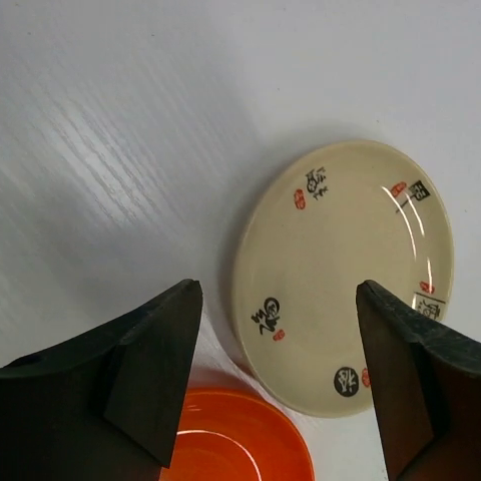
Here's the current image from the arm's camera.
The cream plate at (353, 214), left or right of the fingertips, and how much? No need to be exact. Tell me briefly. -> Probably 0.04 meters right.
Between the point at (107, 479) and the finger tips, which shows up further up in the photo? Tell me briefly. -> The finger tips are further up in the photo.
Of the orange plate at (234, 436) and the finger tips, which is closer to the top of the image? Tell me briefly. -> The finger tips are nearer the top of the image than the orange plate at (234, 436).
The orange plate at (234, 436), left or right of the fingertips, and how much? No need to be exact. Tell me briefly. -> Probably 0.02 meters left.
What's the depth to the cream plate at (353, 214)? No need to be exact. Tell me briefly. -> Around 0.22 meters.
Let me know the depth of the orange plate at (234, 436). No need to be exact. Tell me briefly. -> The depth is 0.19 meters.
